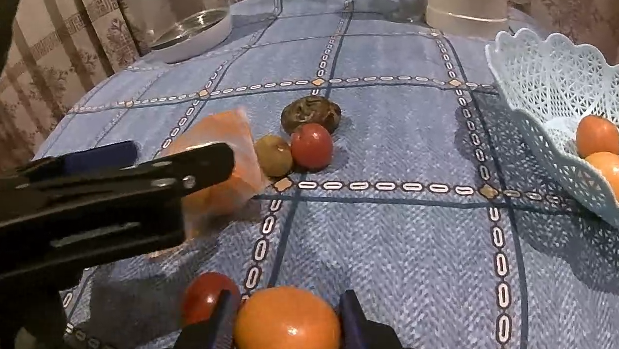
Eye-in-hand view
Tell me how wide the small red tomato at pixel 312,142 is. I need it in cm. Answer in JSON.
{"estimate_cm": 2.6}
The big orange fruit at pixel 287,333 is how far from the camera? I need it in cm. Answer in JSON.
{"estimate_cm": 9.8}
Tell me which of the small red tomato at pixel 312,142 and the blue checked cloth at pixel 432,213 is more distant from the lens. Answer in JSON.
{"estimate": "small red tomato"}
